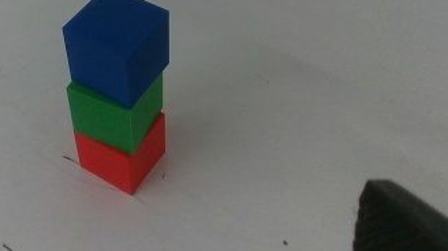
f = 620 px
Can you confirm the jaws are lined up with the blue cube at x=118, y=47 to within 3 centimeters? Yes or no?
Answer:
No.
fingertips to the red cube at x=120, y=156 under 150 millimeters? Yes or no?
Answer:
No.
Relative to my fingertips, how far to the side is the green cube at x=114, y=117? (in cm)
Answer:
Just about 2.5 centimeters left.
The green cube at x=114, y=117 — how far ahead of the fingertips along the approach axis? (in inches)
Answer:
11.0 inches more.
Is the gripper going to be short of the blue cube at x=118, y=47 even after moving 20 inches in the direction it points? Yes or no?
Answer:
No.
